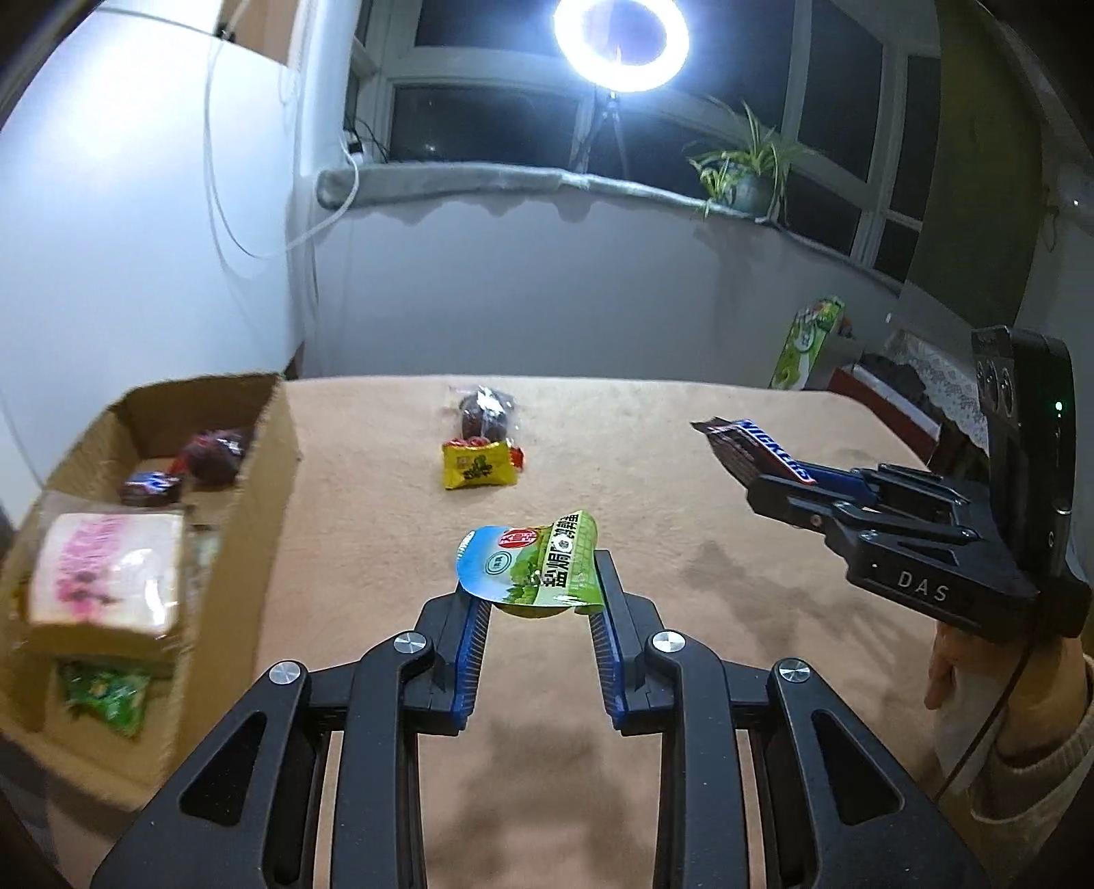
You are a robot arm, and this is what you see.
Subtracting the camera distance of the dark snack at pixel (484, 415) from that of the green packet at pixel (533, 569), is the result positive or negative? Answer in JSON. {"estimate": "negative"}
When painting this scene from back to front, would the yellow packet at pixel (487, 464) be painted after the green packet at pixel (533, 569)? Answer in JSON. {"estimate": "no"}
With y measured upward from the image's bottom edge, is the y of the dark snack at pixel (484, 415) greater than the y of the green packet at pixel (533, 569)? Answer in JSON. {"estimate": "yes"}
